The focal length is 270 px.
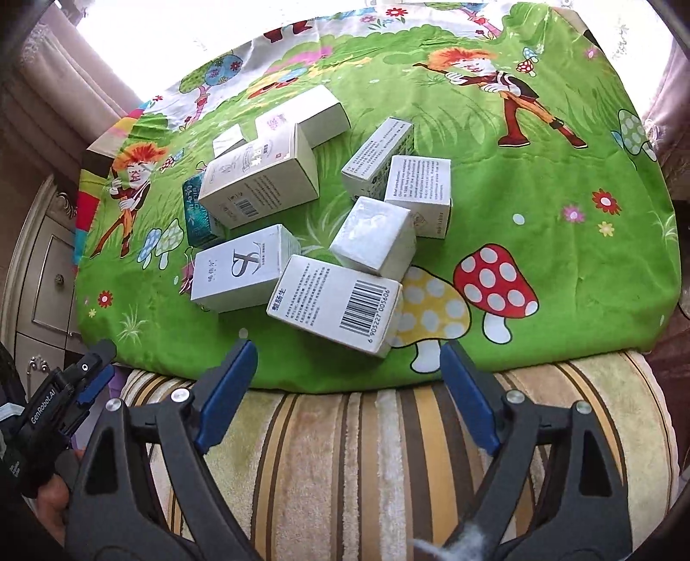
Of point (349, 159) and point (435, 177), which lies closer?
point (435, 177)

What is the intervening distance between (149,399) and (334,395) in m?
0.171

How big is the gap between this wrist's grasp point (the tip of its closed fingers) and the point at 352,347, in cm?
0.4

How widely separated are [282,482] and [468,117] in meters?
0.329

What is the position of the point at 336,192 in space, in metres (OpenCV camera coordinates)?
(-0.011, -0.065, 0.220)

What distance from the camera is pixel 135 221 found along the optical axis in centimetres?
32.4

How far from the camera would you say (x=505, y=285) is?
15.5 centimetres

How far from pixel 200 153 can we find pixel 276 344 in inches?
12.69

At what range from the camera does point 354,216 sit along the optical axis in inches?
5.97

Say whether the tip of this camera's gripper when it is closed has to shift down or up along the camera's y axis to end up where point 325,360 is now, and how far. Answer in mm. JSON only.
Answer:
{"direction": "down", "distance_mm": 23}

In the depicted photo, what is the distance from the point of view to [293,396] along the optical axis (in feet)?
0.532

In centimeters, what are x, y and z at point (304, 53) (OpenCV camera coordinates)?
(-8.7, -41.6, 38.6)

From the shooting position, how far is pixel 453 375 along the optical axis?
92mm

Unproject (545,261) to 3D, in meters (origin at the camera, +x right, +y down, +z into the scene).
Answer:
(0.139, -0.005, 0.151)

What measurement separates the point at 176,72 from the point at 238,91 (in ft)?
0.878

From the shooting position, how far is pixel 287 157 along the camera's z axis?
0.179 metres

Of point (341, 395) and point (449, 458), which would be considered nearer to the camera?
point (449, 458)

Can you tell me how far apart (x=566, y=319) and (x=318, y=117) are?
0.860 feet

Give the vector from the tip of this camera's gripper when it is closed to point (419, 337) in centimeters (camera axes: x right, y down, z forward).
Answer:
(4.3, 0.7, 2.9)

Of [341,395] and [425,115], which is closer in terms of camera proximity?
[341,395]

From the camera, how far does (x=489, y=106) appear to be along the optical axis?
0.219m

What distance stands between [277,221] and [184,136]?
0.371 meters

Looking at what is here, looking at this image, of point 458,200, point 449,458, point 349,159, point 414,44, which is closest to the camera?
point 449,458

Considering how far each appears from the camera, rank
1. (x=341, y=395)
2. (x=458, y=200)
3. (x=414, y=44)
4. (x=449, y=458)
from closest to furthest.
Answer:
(x=449, y=458), (x=341, y=395), (x=458, y=200), (x=414, y=44)

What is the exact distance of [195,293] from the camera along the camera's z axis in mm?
177

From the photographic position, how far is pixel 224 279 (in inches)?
6.79

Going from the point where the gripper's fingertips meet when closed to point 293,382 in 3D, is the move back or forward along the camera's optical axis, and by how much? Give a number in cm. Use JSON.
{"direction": "forward", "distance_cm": 3.4}
